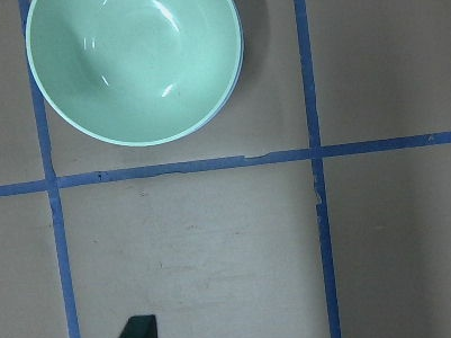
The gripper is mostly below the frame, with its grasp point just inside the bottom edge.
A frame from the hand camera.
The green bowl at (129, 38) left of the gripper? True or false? true
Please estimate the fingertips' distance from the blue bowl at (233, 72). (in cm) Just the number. 25.4
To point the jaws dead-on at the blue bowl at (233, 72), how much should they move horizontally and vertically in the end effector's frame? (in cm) left 4.4, up 7.9
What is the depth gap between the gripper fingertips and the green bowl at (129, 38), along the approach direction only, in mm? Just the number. 297
